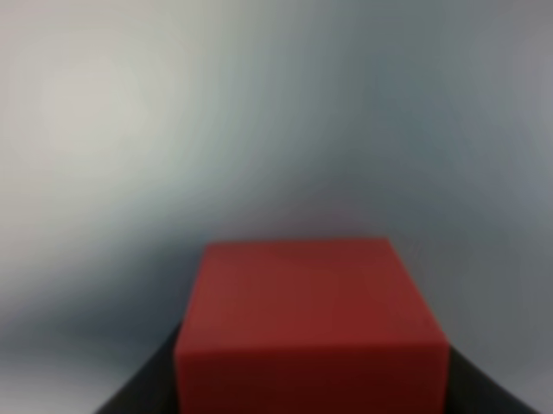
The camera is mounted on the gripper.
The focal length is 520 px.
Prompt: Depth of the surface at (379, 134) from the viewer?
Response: 4.2in

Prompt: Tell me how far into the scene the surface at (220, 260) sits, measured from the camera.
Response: 4.3in

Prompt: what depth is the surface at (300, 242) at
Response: 4.5in

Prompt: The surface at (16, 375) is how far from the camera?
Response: 4.7in

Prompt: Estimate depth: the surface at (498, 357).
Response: 4.3in

